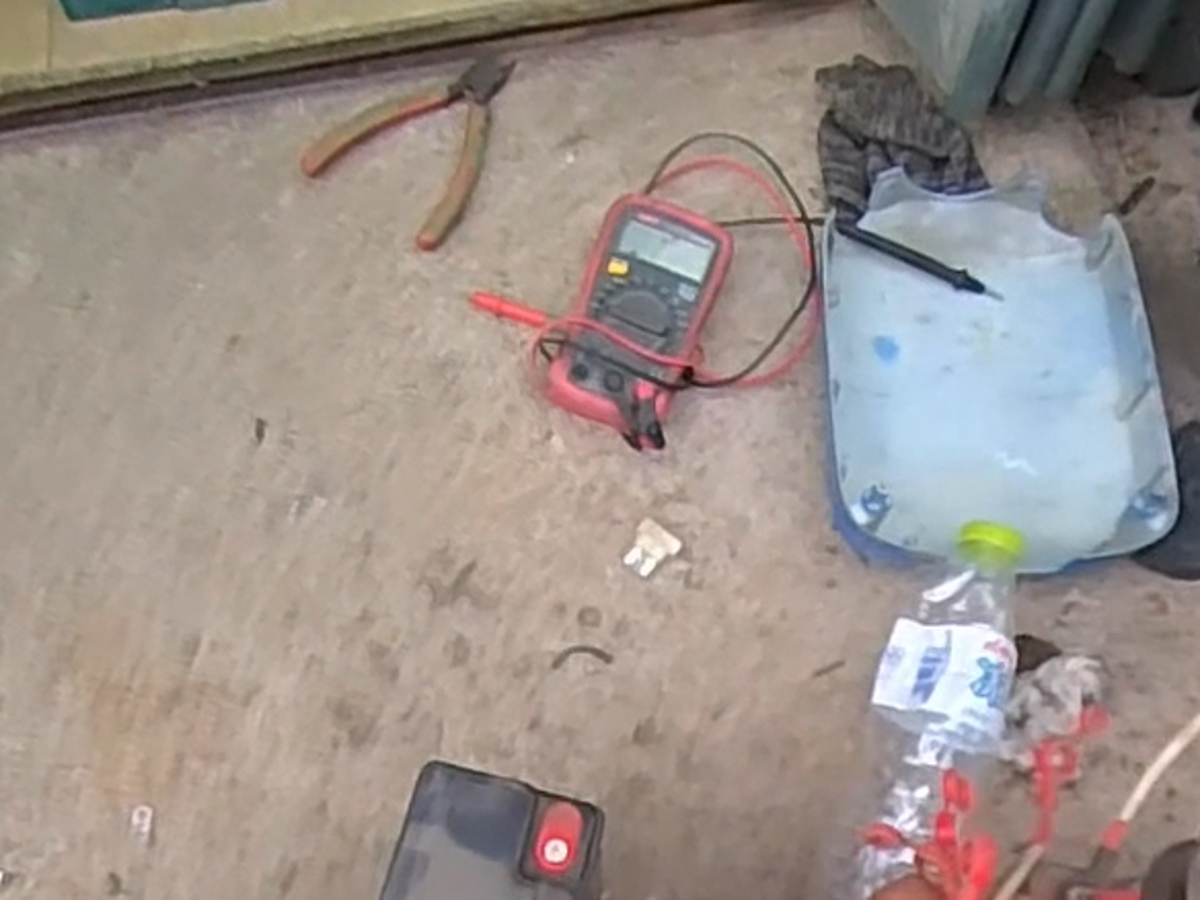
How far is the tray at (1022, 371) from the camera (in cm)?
72.0
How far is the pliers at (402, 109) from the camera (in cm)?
80.7
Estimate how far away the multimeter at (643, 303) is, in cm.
73.7
